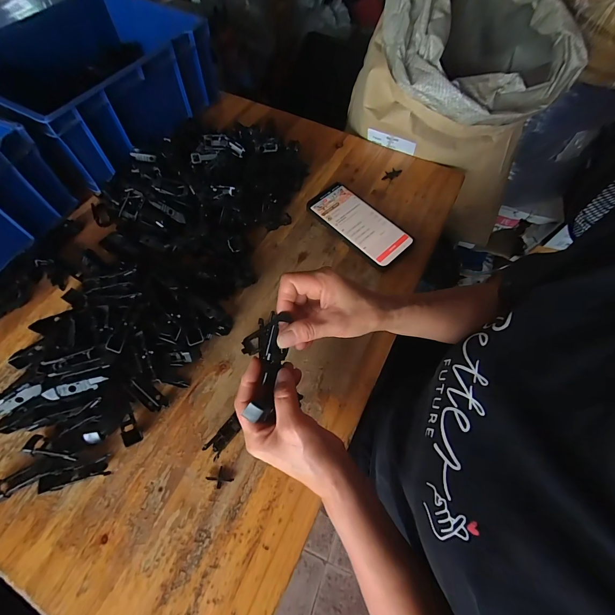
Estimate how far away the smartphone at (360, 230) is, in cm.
47.1
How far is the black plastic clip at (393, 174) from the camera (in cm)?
53.9
